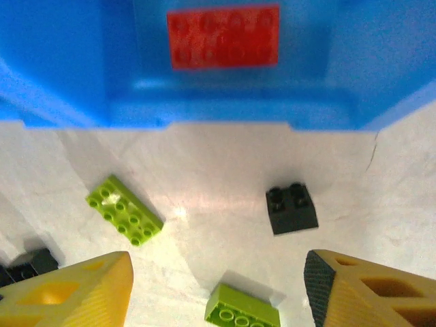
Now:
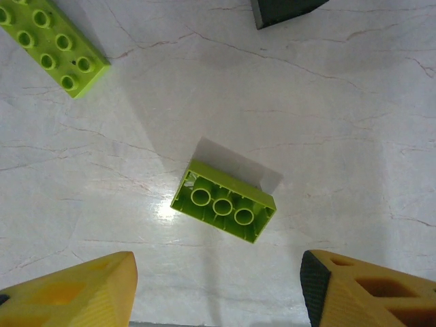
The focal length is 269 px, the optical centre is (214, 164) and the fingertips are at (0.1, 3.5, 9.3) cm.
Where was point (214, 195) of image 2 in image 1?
[236, 313]
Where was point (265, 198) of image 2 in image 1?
[272, 317]
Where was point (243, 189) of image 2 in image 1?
[257, 310]
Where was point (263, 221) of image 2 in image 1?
out of view
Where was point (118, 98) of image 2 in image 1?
[168, 242]
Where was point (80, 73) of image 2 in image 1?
[143, 234]
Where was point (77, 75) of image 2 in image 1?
[141, 235]
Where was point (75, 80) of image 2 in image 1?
[140, 239]
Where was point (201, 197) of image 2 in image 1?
[226, 314]
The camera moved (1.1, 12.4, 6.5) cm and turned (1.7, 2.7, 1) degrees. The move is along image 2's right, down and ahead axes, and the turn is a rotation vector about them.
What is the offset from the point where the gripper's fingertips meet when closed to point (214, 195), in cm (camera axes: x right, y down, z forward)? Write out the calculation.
Match in image 1: (236, 313)
Lens distortion: small
Corrected for the turn = (236, 313) rotated by (-1.7, -2.7, -1) degrees = (226, 323)
Disparity in y = 323 - 195 = 128 px
Pixels from centre = 323 - 164 = 159 px
Depth = (focal length * move down - pixels from centre * move ahead) / disparity = (269 * 12.4 - 159 * 6.5) / 128 = (3335.6 - 1033.5) / 128 = 2302.1 / 128 = 18.0 cm
Right of the camera = (x - centre x) * depth / focal length = (214 - 214) * 18.0 / 269 = 0.0 cm
Down from the camera = (y - centre y) * depth / focal length = (195 - 164) * 18.0 / 269 = 2.1 cm
From the fingertips = (right, down, depth) - fingertips = (0.0, 2.1, 18.0) - (0.1, 3.5, 9.3) = (-0.1, -1.4, 8.7) cm
Would closing now pinch that exact spot? no
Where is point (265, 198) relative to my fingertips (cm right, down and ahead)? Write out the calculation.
Match in image 1: (272, 317)
Lens distortion: small
Corrected for the turn = (272, 317) rotated by (-1.7, -2.7, -1) degrees = (262, 325)
Disparity in y = 325 - 198 = 127 px
Pixels from centre = 325 - 164 = 161 px
Depth = (focal length * move down - pixels from centre * move ahead) / disparity = (269 * 12.4 - 161 * 6.5) / 127 = (3335.6 - 1046.5) / 127 = 2289.1 / 127 = 18.0 cm
Right of the camera = (x - centre x) * depth / focal length = (265 - 214) * 18.0 / 269 = 3.4 cm
Down from the camera = (y - centre y) * depth / focal length = (198 - 164) * 18.0 / 269 = 2.3 cm
From the fingertips = (right, down, depth) - fingertips = (3.4, 2.3, 18.0) - (0.1, 3.5, 9.3) = (3.3, -1.2, 8.7) cm
Would closing now pinch that exact spot? no
